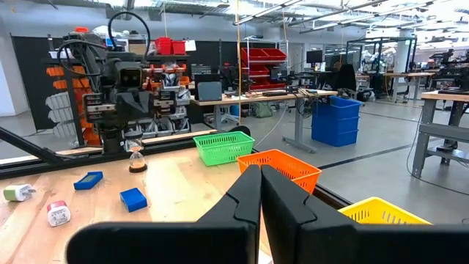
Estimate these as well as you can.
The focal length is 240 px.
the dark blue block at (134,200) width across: 3.5 cm.
